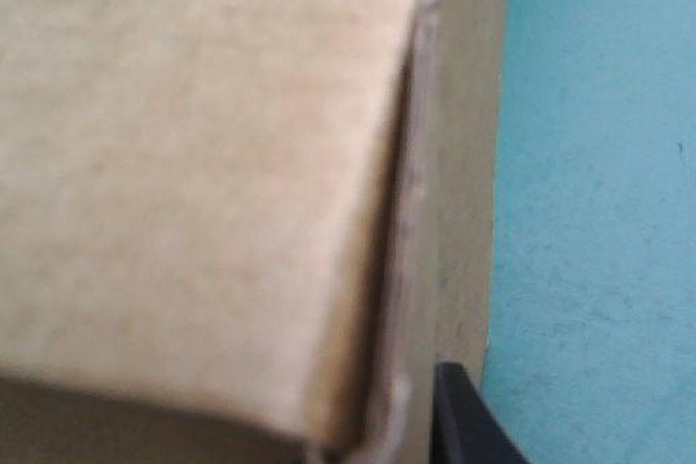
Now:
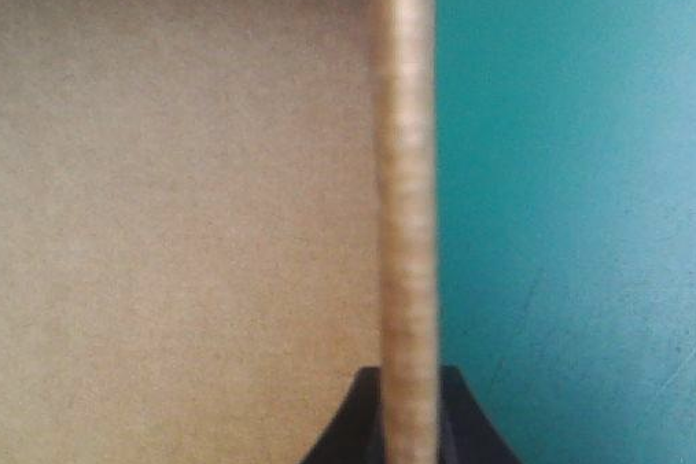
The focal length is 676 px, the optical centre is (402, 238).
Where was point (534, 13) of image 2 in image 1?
out of view
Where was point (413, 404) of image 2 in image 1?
moved
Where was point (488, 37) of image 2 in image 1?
out of view
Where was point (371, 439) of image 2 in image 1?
on the gripper
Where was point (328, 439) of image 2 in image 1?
on the gripper
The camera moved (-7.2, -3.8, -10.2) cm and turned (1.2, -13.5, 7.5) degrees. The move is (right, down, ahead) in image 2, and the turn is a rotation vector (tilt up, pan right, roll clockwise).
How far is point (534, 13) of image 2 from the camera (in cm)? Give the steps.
Same point in image 1: out of view, so can't triangulate
Estimated depth ≈ 43.5 cm
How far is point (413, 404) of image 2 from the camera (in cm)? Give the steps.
Same point in image 1: it moved, so can't triangulate
Estimated depth ≈ 8.4 cm
